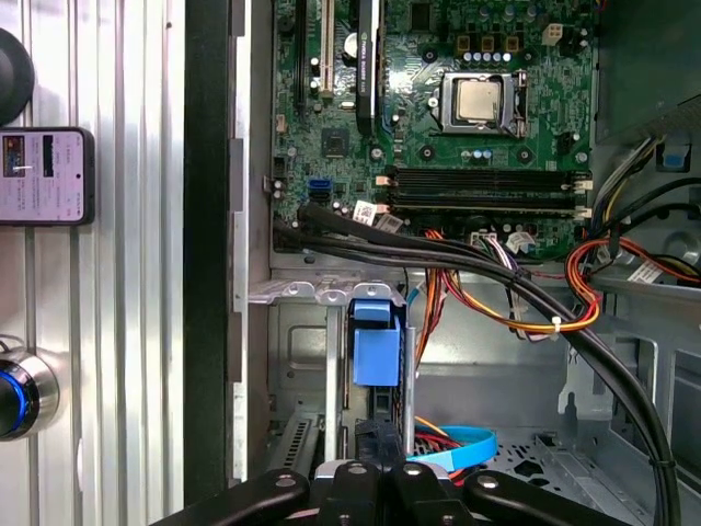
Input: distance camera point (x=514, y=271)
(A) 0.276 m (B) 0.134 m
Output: A
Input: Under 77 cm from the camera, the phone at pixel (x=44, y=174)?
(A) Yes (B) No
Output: A
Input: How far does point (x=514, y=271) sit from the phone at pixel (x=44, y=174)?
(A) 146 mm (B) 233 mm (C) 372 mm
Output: C
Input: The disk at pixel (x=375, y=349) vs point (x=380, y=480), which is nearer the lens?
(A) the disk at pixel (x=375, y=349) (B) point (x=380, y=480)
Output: B
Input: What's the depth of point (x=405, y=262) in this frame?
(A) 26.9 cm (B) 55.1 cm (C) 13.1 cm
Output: A
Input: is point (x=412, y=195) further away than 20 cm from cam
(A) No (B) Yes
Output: B
